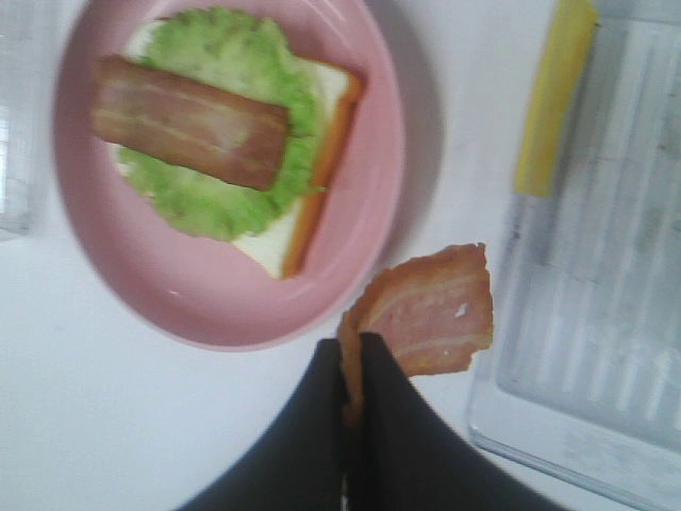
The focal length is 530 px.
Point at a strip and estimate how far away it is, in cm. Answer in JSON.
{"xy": [187, 122], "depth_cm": 25.8}
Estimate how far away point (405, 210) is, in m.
0.260
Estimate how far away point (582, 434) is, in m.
0.240
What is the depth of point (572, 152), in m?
0.231
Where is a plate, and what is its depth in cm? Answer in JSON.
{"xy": [197, 287], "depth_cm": 29.8}
